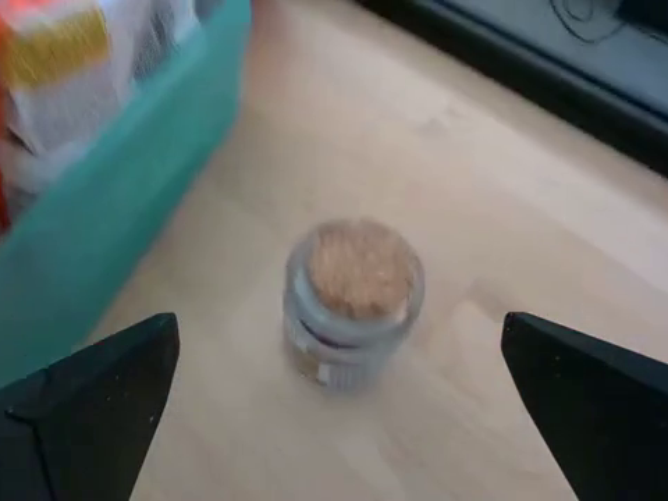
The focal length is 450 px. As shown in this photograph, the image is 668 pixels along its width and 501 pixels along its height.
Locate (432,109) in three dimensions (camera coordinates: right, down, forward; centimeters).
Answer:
(4.9, -7.2, 23.5)

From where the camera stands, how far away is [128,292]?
165mm

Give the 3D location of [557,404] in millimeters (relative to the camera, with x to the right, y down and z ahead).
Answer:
(43, 30, 92)

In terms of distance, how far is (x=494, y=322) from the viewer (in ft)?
0.573

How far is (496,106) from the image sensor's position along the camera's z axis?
23.9 centimetres

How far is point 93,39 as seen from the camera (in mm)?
108

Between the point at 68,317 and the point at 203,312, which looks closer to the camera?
the point at 68,317

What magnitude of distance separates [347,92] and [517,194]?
3.85 inches

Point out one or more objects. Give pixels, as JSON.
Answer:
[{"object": "small cork-lidded glass jar", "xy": [358, 299]}]

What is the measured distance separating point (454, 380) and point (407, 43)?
0.193 meters

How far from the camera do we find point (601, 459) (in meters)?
0.081

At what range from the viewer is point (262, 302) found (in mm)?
169

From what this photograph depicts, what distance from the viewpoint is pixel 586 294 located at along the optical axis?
0.185 m

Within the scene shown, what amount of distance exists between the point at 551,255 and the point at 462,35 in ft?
0.447

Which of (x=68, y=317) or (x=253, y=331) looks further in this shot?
(x=253, y=331)

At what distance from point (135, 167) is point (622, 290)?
0.617 ft

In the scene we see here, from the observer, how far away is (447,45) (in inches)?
10.27

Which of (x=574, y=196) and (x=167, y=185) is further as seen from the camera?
(x=574, y=196)
